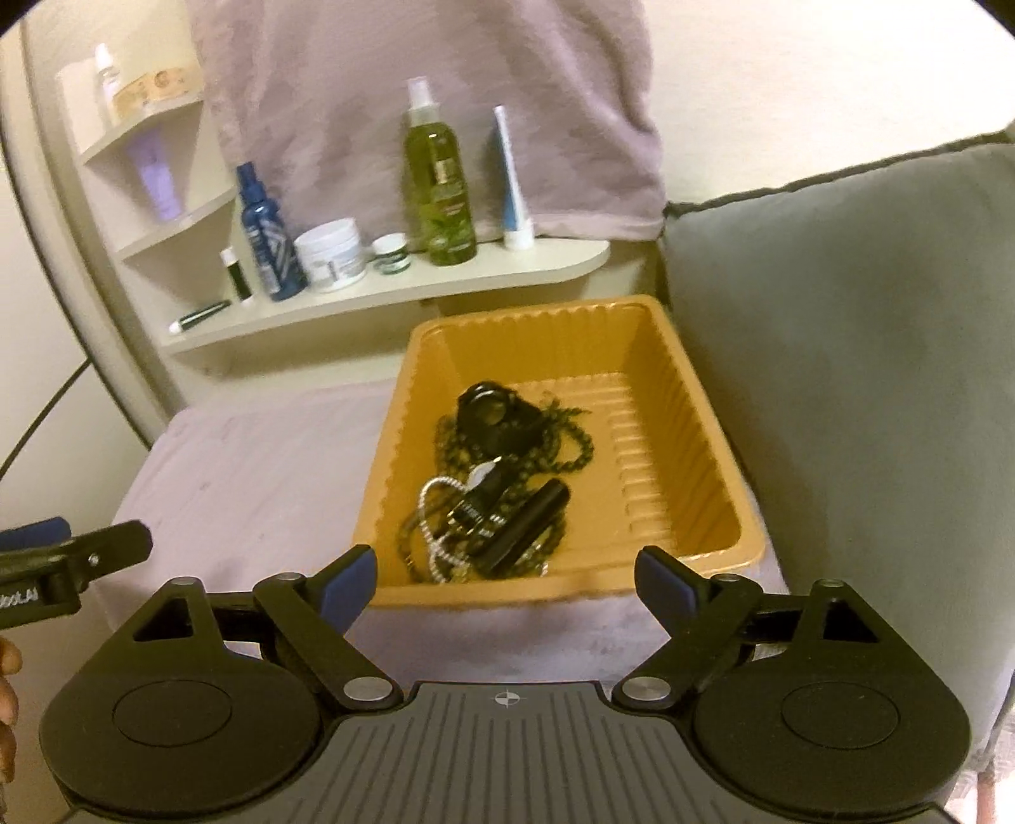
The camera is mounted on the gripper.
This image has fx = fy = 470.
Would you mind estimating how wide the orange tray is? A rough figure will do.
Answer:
0.21 metres, roughly.
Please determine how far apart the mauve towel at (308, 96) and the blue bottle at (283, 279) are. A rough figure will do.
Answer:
Approximately 0.19 metres.
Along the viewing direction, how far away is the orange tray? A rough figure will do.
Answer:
That's 0.32 metres.
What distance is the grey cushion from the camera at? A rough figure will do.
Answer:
It's 0.21 metres away.
